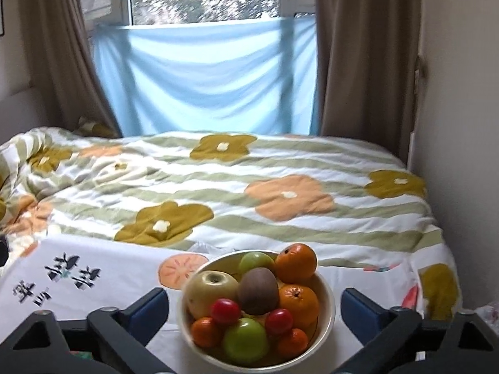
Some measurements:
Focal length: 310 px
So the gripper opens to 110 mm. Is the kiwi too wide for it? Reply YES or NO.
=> NO
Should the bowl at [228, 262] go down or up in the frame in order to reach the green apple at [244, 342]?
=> down
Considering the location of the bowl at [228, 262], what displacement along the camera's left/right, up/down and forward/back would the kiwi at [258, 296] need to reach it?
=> left: 42 mm, up: 25 mm and forward: 104 mm
